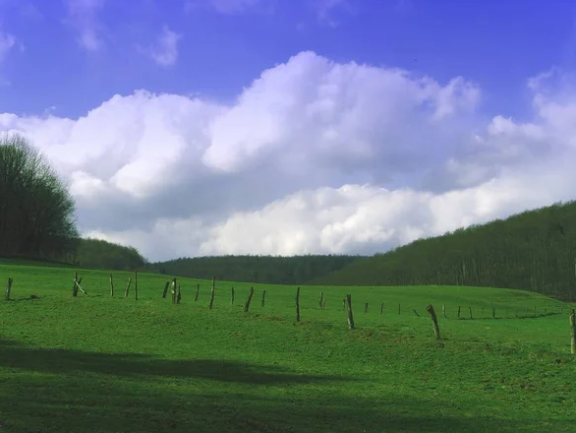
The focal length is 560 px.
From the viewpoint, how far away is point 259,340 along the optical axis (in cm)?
3121

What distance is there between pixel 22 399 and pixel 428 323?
117 feet

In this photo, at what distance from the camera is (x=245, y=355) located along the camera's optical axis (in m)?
27.2

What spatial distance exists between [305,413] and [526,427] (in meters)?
6.28

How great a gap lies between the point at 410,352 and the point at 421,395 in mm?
8065

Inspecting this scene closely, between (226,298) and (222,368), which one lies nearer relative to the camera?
(222,368)

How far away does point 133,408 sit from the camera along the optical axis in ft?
45.8

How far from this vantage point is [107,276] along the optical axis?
7084 cm

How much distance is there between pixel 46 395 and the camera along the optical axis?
1471cm

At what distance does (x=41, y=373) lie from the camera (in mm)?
18518

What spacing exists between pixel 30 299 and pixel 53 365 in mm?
22489

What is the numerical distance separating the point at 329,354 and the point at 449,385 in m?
7.37

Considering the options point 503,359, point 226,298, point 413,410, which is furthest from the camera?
point 226,298

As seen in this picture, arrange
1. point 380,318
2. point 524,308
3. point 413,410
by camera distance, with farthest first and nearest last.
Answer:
point 524,308 → point 380,318 → point 413,410

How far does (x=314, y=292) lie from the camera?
75410 millimetres

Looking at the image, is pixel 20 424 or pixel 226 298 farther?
pixel 226 298

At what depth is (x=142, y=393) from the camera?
16.4 meters

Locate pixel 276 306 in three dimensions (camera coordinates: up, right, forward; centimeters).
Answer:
(-849, -106, 5250)

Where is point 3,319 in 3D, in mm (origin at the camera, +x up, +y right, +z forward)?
(-6207, -17175, 33615)

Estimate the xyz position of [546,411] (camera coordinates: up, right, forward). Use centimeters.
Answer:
(-635, 840, 1813)

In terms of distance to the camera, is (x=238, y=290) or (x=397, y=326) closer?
(x=397, y=326)

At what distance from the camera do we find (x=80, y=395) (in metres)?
15.2

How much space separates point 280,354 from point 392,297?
171 ft
